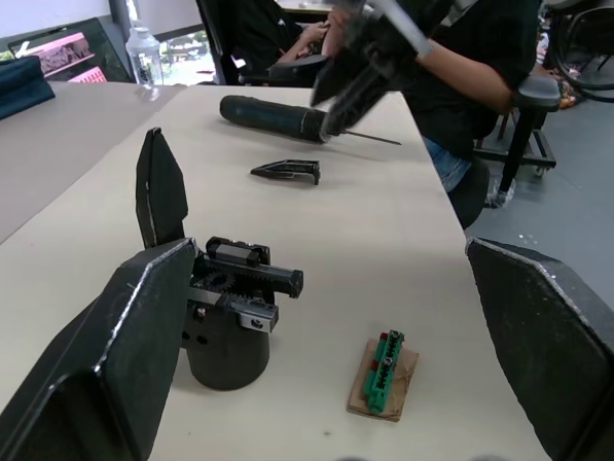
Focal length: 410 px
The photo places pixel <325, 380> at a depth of 23.3 centimeters.
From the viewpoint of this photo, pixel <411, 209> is 38.8 centimeters away.
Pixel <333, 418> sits 21.3 centimeters from the camera.
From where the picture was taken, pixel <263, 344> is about 22.2 centimeters away.
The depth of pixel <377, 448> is 20.1 centimeters.
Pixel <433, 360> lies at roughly 24.4 centimeters from the camera.
